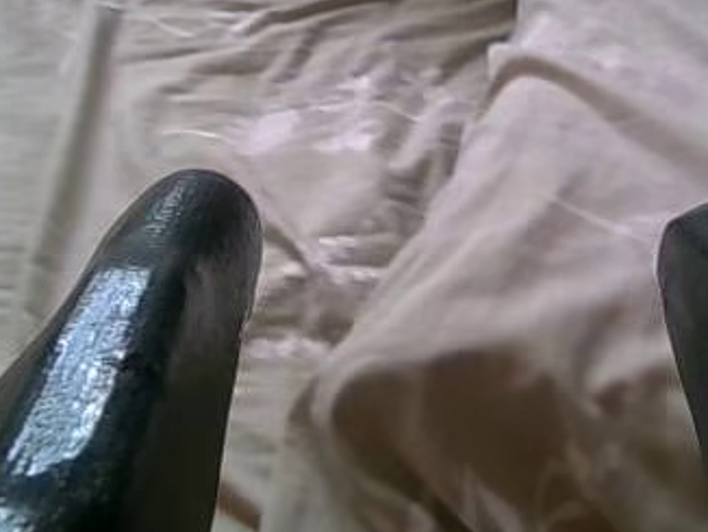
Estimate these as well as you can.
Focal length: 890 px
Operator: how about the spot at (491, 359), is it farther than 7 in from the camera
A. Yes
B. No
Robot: A
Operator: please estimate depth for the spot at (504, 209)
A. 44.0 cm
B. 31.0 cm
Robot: A
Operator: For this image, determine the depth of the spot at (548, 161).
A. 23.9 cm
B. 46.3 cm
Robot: B
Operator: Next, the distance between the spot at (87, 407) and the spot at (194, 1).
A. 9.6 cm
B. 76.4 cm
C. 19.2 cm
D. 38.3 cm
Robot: B
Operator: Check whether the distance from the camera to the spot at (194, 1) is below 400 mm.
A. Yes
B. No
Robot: B
